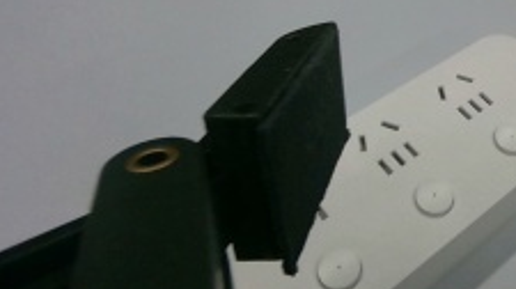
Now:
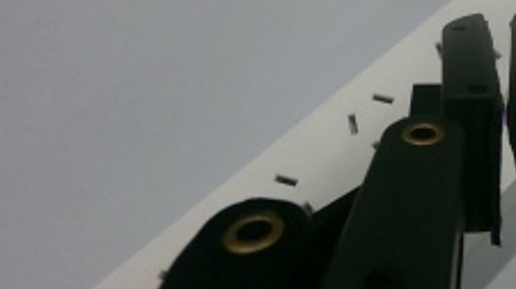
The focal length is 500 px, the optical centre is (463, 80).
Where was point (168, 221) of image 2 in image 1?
hidden
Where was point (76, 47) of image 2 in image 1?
[115, 61]
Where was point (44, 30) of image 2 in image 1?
[88, 44]
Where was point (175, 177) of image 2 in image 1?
hidden
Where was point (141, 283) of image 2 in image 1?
hidden
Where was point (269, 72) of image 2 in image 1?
hidden
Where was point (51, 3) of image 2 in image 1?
[97, 22]
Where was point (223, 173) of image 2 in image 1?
hidden
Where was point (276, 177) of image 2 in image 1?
hidden
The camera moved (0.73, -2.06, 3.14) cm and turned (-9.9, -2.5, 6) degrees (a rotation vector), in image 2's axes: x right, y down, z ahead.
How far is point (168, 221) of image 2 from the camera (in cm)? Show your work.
Same point in image 1: hidden, so can't triangulate
Estimated depth ~ 18.7 cm
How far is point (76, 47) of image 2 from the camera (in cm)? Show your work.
Same point in image 1: (115, 61)
Lens distortion: small
With the camera's turn undone = (115, 61) rotated by (9.9, 2.5, -6) degrees = (137, 10)
Disparity in x = 137 - 76 = 61 px
Pixels from centre = 137 - 463 = -326 px
Depth = (focal length * move right - pixels from centre * move ahead) / disparity = (500 * 0.73 - (-326) * 3.14) / 61 = (365 - (-1023.64)) / 61 = 1388.64 / 61 = 22.8 cm
